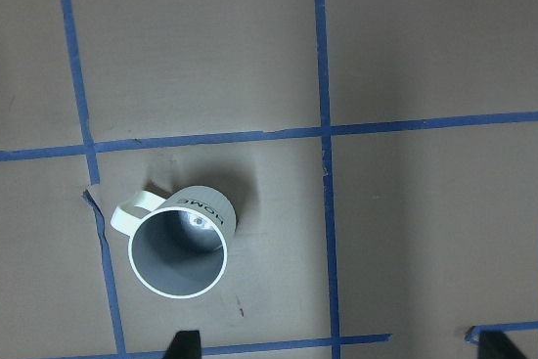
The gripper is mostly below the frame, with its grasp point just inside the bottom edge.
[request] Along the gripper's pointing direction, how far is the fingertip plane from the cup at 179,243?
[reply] 12.3 inches
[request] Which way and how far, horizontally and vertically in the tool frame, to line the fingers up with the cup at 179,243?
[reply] 5.6 inches left; 1.8 inches down
